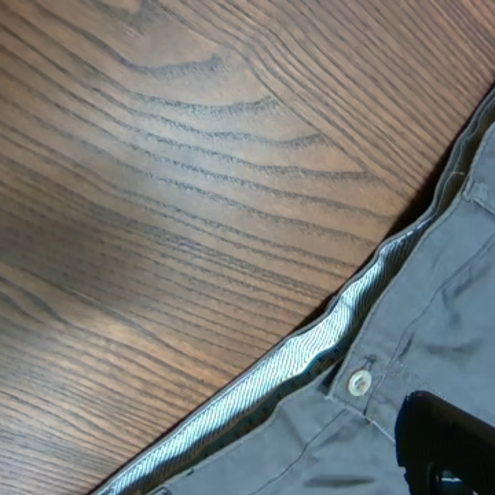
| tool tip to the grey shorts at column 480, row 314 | 9.9 inches. |
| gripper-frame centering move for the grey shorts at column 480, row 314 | Right by 7.0 inches, down by 3.3 inches. |
